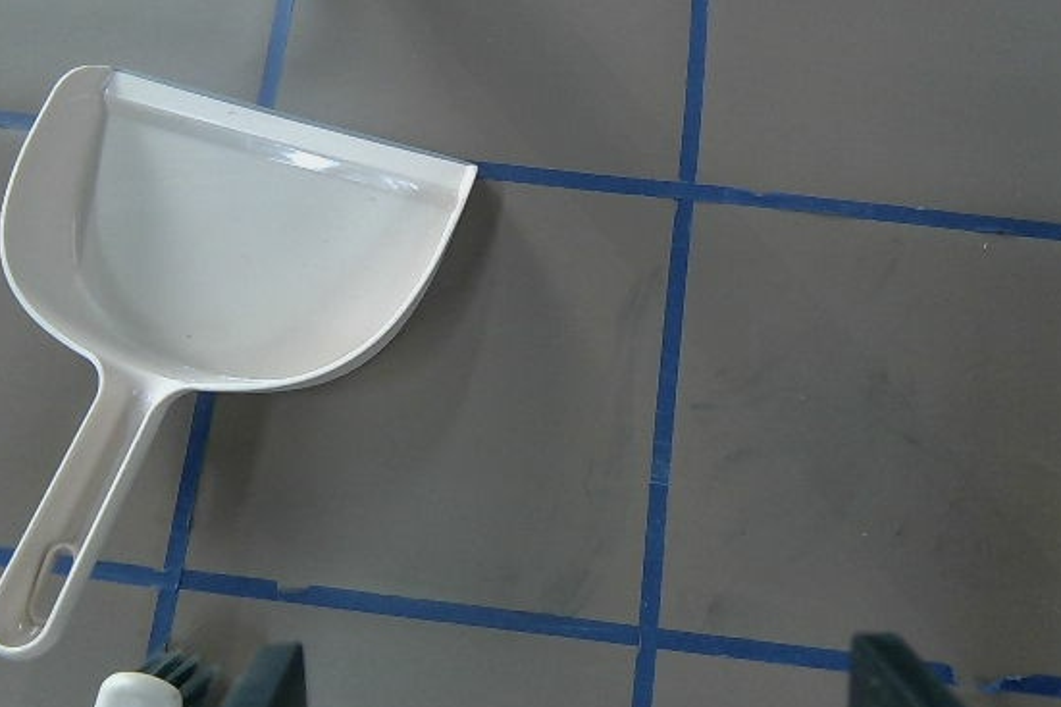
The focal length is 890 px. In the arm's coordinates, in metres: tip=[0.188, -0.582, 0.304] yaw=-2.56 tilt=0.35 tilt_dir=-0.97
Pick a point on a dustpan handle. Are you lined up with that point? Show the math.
Dustpan handle: pixel (68, 528)
Spot straight below the gripper: (541, 604)
Offset right in the picture ≈ -0.220 m
Offset up in the picture ≈ 0.040 m
Picture right, in the arm's axes = (cos(yaw), sin(yaw)) = (cos(-2.56), sin(-2.56)) = (-0.836, -0.549)
Picture up, in the arm's axes = (-sin(yaw), cos(yaw)) = (0.549, -0.836)
Move = offset right × picture right + offset up × picture up = -0.220 × (-0.836, -0.549) + 0.040 × (0.549, -0.836) = (0.206, 0.087) m
Target = tip + move = (0.188, -0.582) + (0.206, 0.087) = (0.394, -0.495) m
Length of the move = √(0.206² + 0.087²) = 0.224 m
Lined up (within 0.02 m)? 0.224 ≥ 0.02, so no
